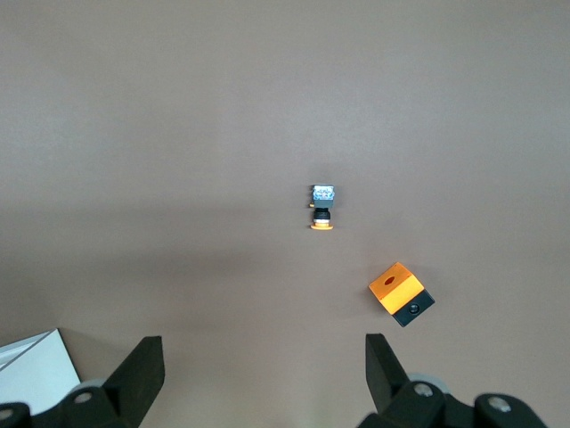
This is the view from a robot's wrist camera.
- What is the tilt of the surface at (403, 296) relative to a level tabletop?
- Roughly 4 deg
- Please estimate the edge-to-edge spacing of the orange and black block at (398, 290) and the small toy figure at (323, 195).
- Roughly 5 inches
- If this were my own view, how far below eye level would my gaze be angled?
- Roughly 81 deg
